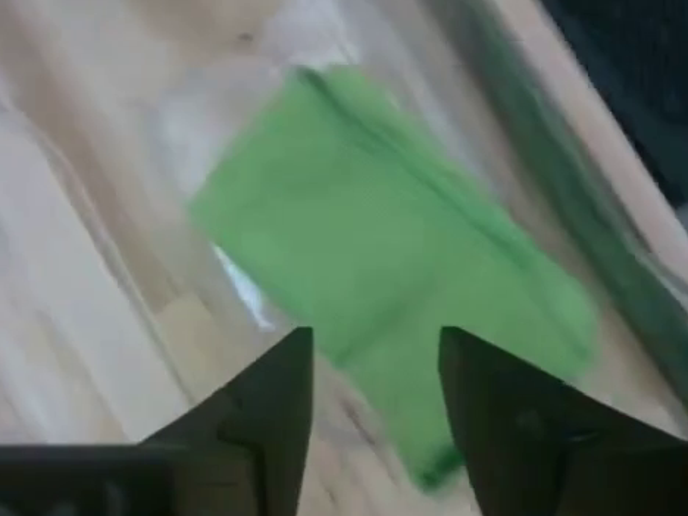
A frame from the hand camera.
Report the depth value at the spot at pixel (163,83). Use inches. Approximately 10.5in
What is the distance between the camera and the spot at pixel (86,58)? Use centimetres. Approximately 27.1cm
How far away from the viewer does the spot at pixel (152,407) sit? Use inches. Approximately 10.7in
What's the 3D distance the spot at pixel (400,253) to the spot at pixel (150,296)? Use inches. Approximately 5.7in
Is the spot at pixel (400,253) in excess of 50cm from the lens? No
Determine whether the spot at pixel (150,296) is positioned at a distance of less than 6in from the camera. No
